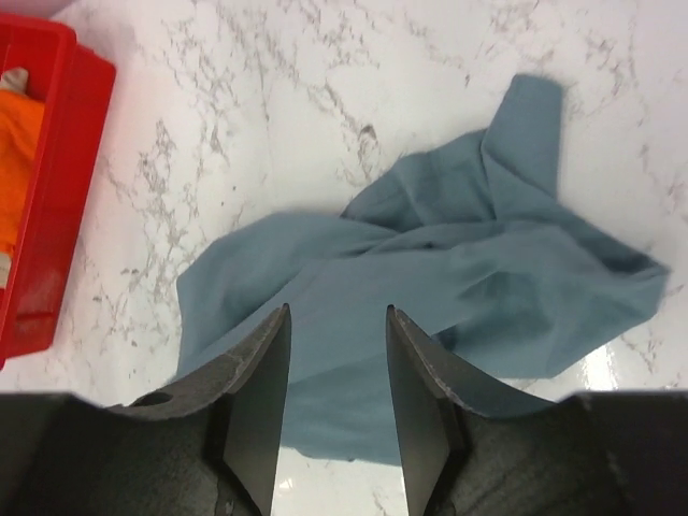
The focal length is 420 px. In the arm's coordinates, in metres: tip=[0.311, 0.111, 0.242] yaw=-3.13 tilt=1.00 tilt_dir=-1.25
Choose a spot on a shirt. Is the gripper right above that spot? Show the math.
Shirt: at (430, 280)
Where the gripper would land: (441, 300)
Error right in the picture ≈ -0.007 m
Error up in the picture ≈ 0.015 m
Picture right, in the arm's axes = (cos(yaw), sin(yaw)) = (cos(-3.13), sin(-3.13)) = (-1.000, -0.012)
Picture up, in the arm's axes = (-sin(yaw), cos(yaw)) = (0.012, -1.000)
Move = error right × picture right + error up × picture up = -0.007 × (-1.000, -0.012) + 0.015 × (0.012, -1.000) = (0.007, -0.015) m
Target = tip + move = (0.311, 0.111) + (0.007, -0.015) = (0.318, 0.096) m
Length of the move = √(0.007² + (-0.015)²) = 0.017 m
Lined up (within 0.02 m)? 0.017 < 0.02, so yes
